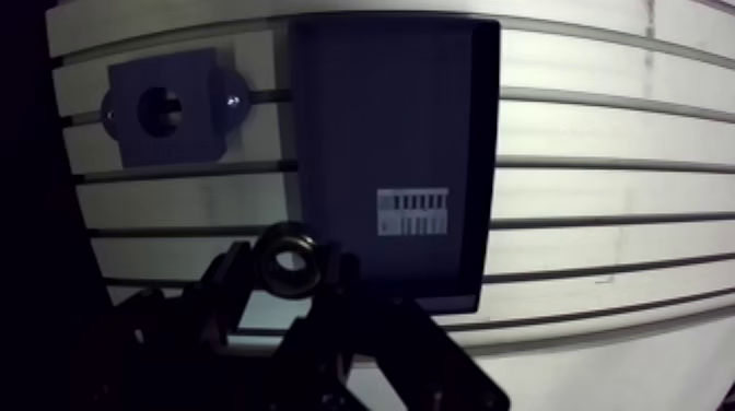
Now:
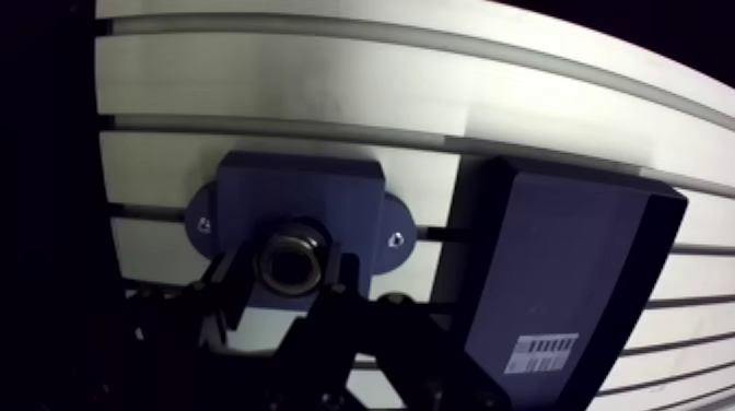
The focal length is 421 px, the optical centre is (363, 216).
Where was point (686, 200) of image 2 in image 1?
[496, 23]
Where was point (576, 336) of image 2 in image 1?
[446, 191]
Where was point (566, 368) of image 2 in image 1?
[450, 233]
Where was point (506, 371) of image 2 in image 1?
[380, 232]
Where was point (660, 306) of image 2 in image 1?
[554, 166]
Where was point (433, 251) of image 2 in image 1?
[272, 114]
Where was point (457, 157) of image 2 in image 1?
[271, 32]
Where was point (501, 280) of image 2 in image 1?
[336, 129]
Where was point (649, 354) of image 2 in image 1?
[567, 230]
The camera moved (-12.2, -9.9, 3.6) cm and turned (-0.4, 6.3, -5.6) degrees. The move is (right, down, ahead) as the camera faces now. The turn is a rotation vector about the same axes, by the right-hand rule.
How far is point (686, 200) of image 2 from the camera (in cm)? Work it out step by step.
In image 1: (496, 23)
Lens distortion: too large to triangulate
Estimated depth ≈ 19.1 cm
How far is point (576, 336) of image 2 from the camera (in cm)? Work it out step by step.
In image 1: (446, 191)
Lens distortion: too large to triangulate
Estimated depth ≈ 25.9 cm
